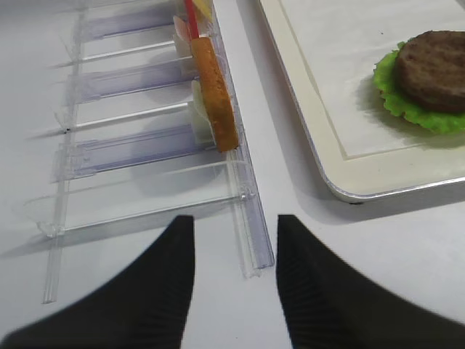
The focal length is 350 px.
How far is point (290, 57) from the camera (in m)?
0.406
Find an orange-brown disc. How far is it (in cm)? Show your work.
Pixel: (216, 95)
Endpoints: (196, 38), (232, 149)
Size in pixels = sqrt((232 - 196)^2 + (149 - 38)^2) = 117 px
Physical size: about 9.5 cm
Distance from the camera = focal length * physical size / size in pixels = 350 * 9.5 / 117 = 28.4 cm
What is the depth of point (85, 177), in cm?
34.3
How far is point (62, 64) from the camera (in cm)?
43.8
